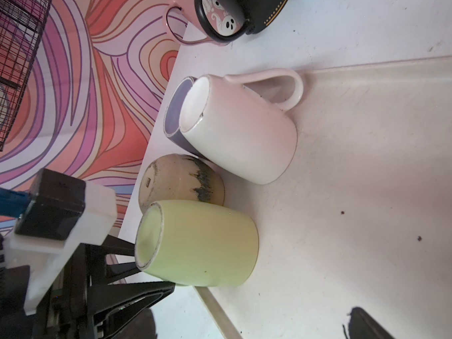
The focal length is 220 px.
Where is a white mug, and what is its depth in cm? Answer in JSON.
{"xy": [239, 130], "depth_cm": 19.5}
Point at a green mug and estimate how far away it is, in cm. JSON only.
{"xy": [198, 240], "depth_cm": 19.9}
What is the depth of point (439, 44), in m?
0.164
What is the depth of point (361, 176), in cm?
17.9
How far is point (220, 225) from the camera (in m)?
0.218
